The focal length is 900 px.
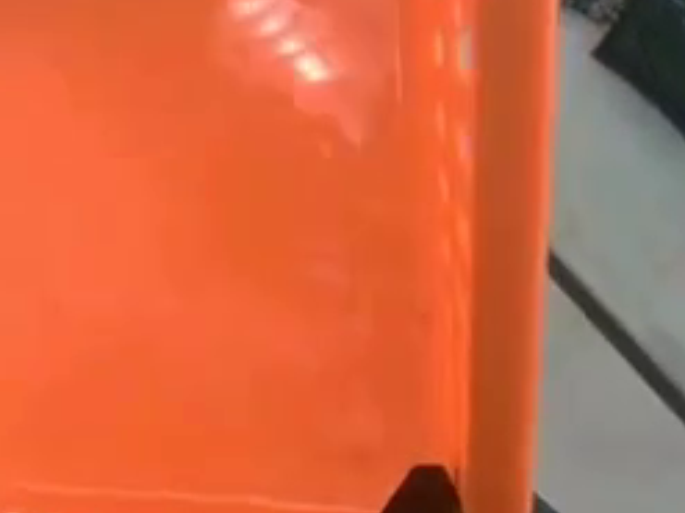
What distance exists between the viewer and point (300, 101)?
0.122 meters

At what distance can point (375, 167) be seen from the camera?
0.122 metres

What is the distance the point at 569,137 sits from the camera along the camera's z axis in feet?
8.287

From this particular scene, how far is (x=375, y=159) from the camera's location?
12.1cm

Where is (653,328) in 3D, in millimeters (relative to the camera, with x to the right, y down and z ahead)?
(756, 177, 2165)

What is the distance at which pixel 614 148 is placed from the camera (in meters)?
2.573

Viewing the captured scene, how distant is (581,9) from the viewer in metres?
2.979

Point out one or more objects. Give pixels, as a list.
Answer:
- basket (325, 445)

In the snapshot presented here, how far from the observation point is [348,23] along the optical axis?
0.384 ft

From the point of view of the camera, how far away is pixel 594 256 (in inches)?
88.06

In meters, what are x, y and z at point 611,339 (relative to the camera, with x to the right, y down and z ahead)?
(0.627, 0.196, 2.072)
